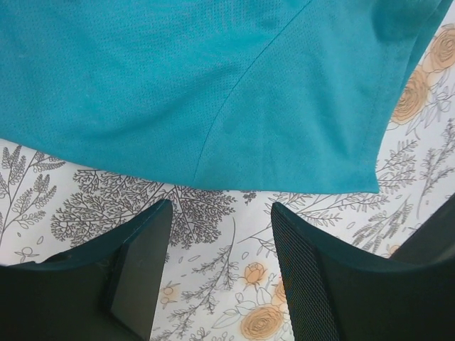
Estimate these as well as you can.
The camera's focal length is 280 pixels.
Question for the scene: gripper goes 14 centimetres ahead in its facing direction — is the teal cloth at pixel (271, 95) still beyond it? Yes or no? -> No.
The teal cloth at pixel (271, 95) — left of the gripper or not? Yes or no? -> No.
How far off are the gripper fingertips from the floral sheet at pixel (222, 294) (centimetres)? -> ~10.6 centimetres.
